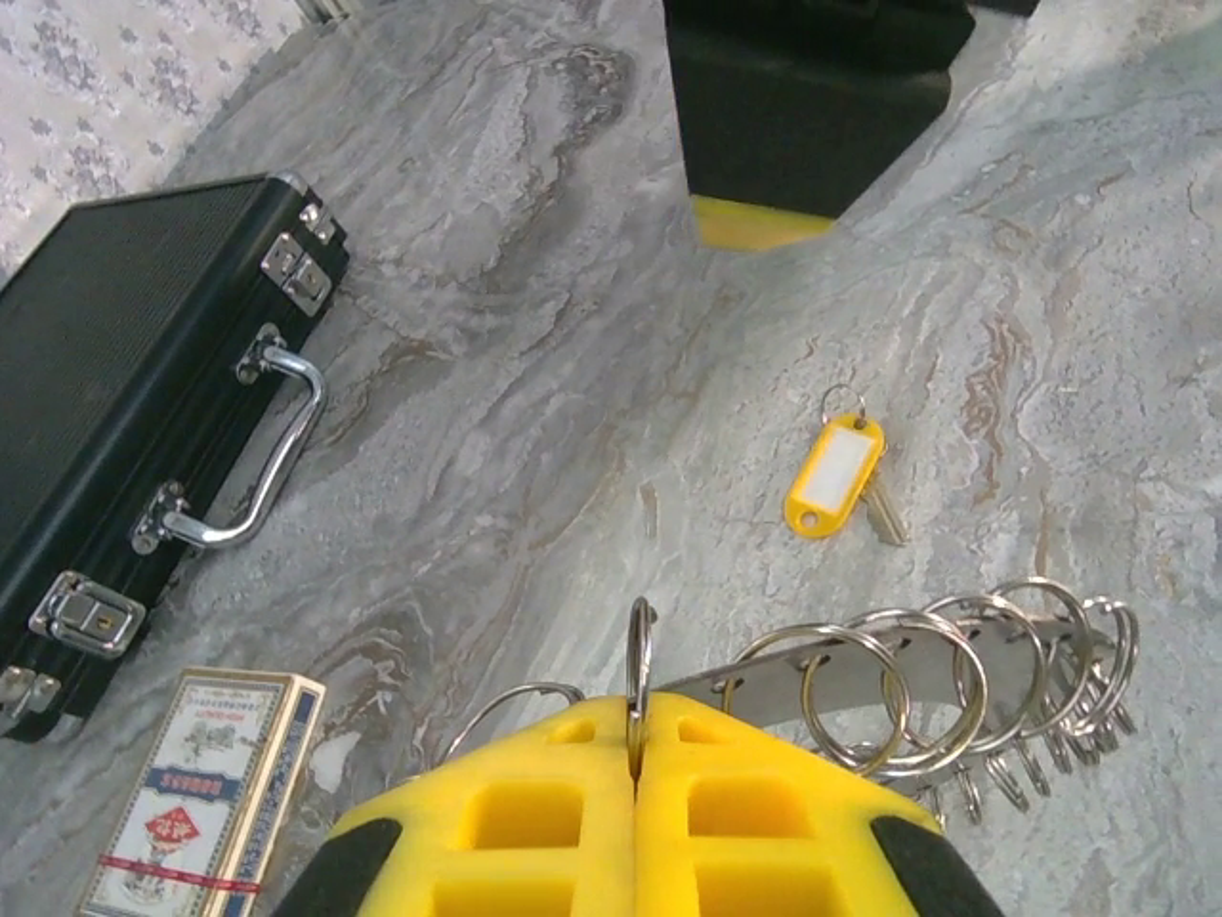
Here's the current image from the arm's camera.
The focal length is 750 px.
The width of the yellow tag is 2.0 cm.
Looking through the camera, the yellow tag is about 26.1 cm away.
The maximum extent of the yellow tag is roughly 4.7 cm.
